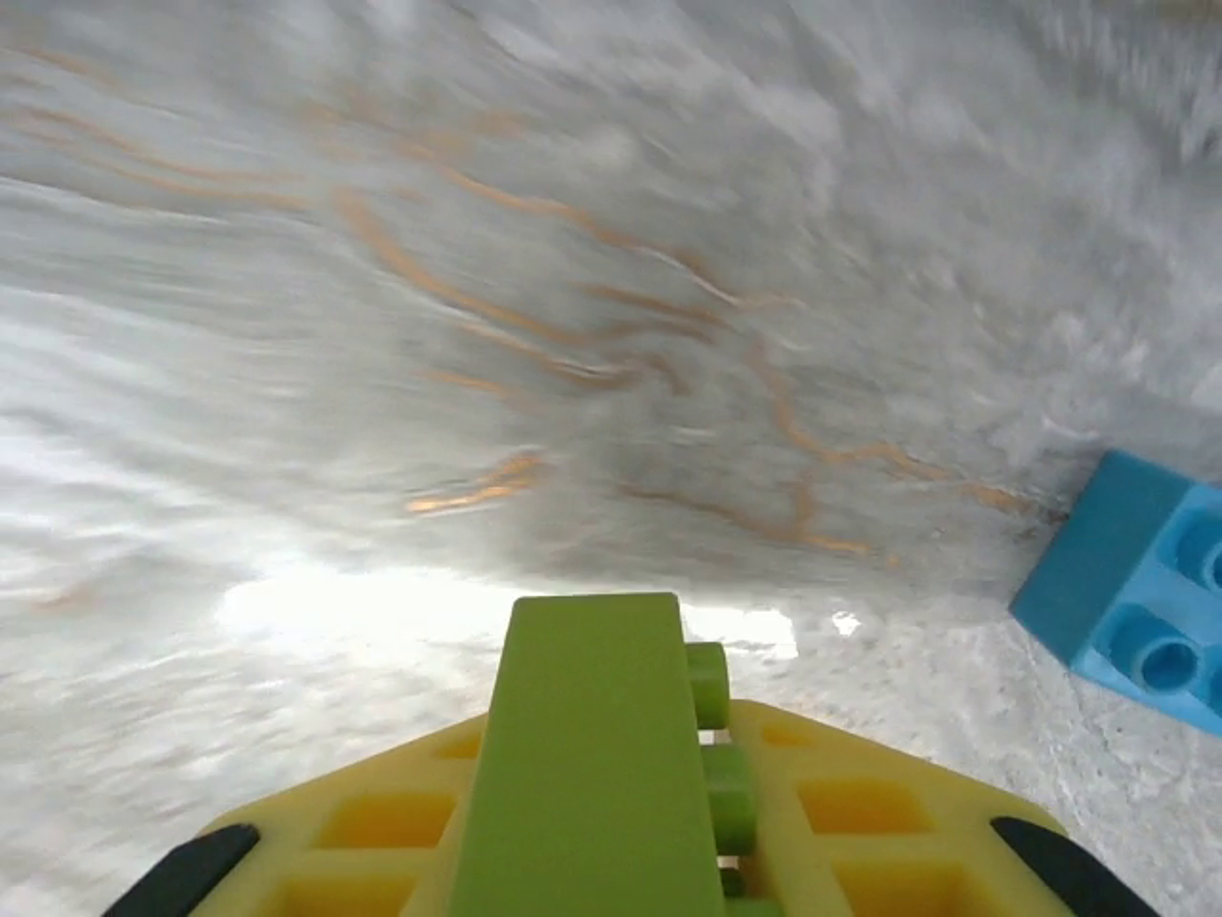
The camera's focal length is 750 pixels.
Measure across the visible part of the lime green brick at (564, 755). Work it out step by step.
Physical span ≈ 2.0 cm
Edges: (480, 755), (699, 755)
Apparent span = 699 - 480 = 219 px
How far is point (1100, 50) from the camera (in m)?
0.102
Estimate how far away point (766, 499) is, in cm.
12.1
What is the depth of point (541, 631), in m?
0.083
